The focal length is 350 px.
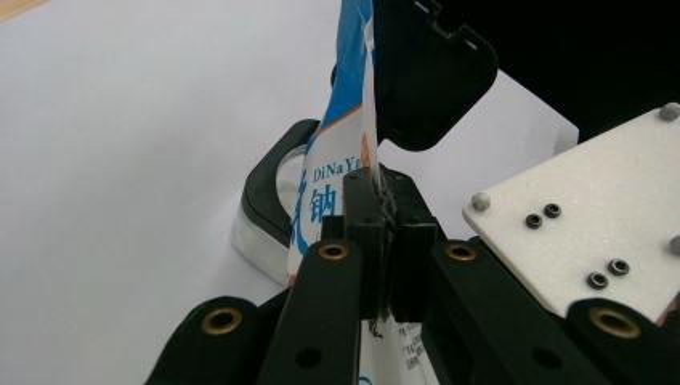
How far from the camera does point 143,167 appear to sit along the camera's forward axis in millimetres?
242

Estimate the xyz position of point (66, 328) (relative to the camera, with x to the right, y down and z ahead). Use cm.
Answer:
(-14.9, 7.5, 18.9)

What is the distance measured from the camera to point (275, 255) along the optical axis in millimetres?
210

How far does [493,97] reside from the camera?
1.434 ft

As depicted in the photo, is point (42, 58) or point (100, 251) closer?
point (100, 251)

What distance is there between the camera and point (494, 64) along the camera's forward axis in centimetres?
16.7

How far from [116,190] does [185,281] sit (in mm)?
78

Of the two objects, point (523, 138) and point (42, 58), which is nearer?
point (42, 58)

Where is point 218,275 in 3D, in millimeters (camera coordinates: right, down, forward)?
(-79, 55, 229)

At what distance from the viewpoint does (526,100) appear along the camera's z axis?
1.520 feet

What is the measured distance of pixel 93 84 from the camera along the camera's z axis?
0.841 feet

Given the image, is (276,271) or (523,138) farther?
(523,138)

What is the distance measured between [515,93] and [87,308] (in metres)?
0.503

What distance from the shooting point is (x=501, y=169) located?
38.1 cm

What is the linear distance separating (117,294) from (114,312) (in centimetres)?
1.0

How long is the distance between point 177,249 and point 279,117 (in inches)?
5.49

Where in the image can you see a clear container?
(268, 199)

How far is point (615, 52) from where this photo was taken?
0.463 metres
